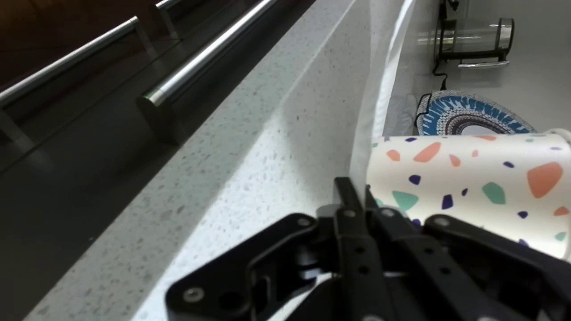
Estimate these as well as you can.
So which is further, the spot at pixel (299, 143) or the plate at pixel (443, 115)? plate at pixel (443, 115)
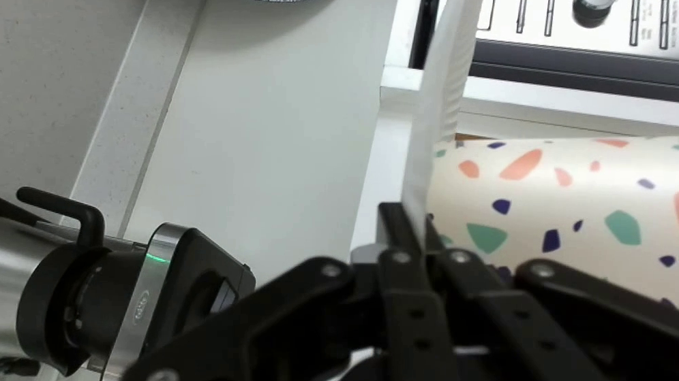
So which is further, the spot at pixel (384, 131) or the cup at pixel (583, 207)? spot at pixel (384, 131)
